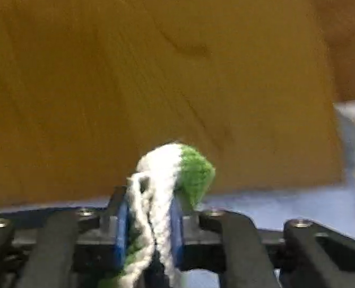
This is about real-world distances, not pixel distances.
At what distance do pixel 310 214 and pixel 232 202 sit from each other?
6.3 centimetres

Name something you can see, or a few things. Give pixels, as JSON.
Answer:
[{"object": "garment", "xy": [175, 172]}]

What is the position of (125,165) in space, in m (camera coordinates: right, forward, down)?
(-0.041, 0.314, 0.017)

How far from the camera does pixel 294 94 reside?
10.47 inches

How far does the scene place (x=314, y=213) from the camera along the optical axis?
0.859ft

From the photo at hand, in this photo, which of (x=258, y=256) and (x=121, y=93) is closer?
(x=258, y=256)

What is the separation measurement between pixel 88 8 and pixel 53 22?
31mm

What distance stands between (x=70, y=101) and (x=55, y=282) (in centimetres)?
24.9

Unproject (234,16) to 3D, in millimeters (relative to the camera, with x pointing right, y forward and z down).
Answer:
(39, 255, -85)

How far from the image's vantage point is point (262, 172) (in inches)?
11.50

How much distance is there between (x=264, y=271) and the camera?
0.240ft

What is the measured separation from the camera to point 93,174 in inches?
12.73

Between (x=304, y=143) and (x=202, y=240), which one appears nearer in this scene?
(x=202, y=240)

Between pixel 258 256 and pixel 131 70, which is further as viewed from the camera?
pixel 131 70

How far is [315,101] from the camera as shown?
26.4cm

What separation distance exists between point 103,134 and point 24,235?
0.734ft

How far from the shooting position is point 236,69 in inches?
10.56

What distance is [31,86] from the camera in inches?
11.88
